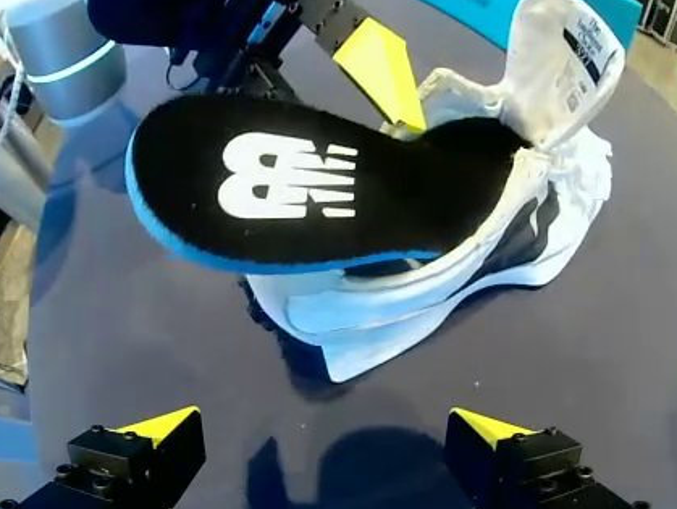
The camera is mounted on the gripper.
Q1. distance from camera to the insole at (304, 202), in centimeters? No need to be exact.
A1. 8 centimeters

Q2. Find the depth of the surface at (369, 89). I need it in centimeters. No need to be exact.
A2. 10 centimeters

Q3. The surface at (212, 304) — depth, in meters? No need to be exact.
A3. 0.22 meters

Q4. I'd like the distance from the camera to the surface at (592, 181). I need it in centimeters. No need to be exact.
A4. 18 centimeters

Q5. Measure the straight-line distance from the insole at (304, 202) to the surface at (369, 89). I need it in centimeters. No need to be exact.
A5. 5 centimeters

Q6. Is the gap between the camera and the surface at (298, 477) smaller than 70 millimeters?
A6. no

